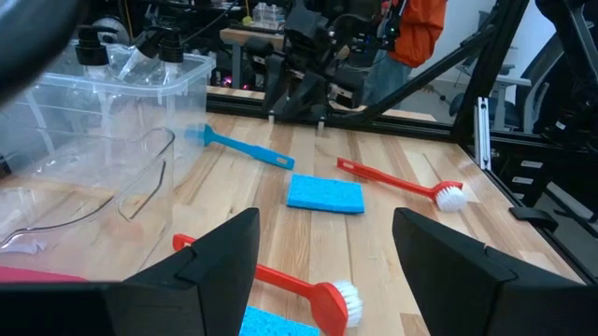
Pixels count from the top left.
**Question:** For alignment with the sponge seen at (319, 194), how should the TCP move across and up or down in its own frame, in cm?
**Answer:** right: 1.3 centimeters / down: 11.4 centimeters

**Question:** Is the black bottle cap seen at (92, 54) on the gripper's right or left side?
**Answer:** left

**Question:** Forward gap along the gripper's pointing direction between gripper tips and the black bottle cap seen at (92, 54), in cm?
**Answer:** 22.9 centimeters

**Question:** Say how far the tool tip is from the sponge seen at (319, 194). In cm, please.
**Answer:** 29.9 centimeters

